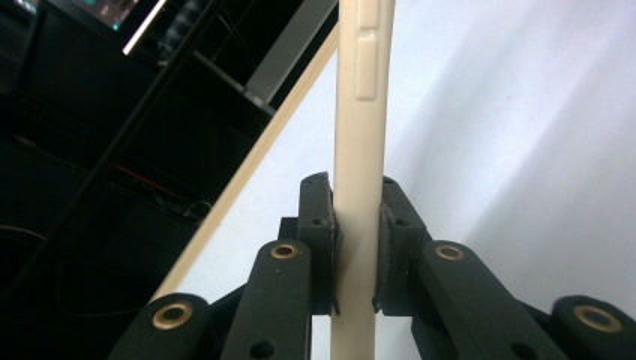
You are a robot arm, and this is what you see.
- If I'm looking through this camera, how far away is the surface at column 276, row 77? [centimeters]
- 159.1 centimetres
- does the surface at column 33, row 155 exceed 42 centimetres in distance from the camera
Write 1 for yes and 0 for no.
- 1
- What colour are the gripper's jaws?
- Black
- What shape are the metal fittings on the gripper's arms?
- They are round rings with a hole in the middle.
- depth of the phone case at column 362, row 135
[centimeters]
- 8.4 centimetres
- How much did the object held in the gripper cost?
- Can't tell from the photo
